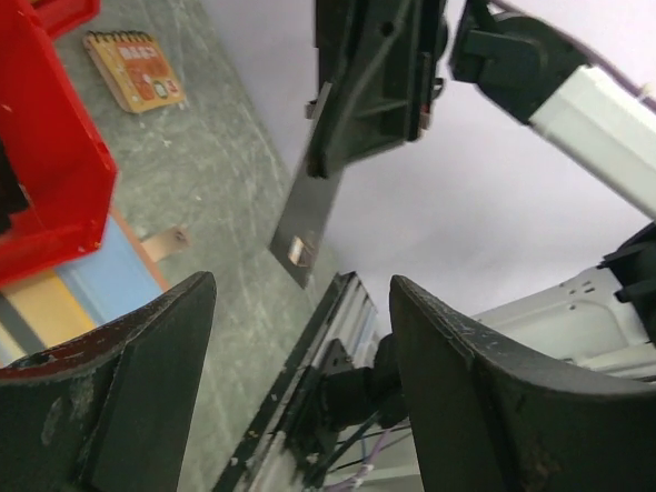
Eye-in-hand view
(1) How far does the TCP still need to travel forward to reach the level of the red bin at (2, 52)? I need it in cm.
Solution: 18.4
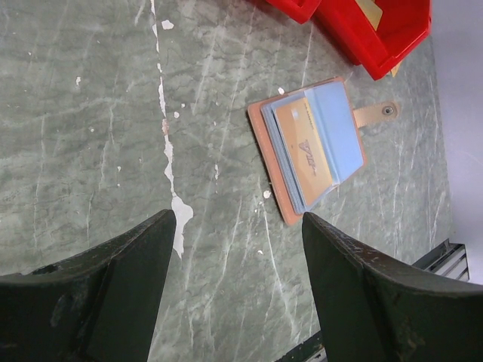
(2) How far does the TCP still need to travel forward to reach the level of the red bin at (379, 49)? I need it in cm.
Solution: 23.5
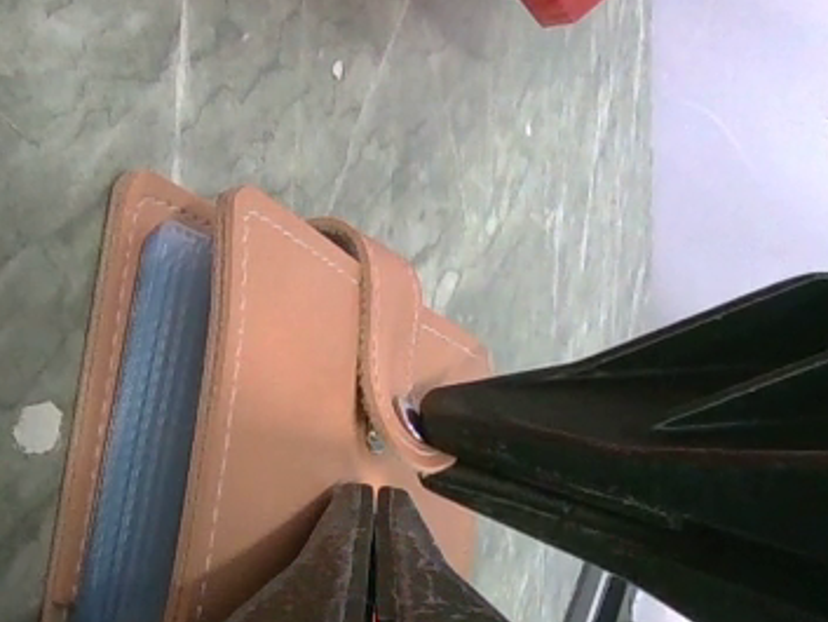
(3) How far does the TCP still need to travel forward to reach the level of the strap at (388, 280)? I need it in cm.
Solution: 3.3
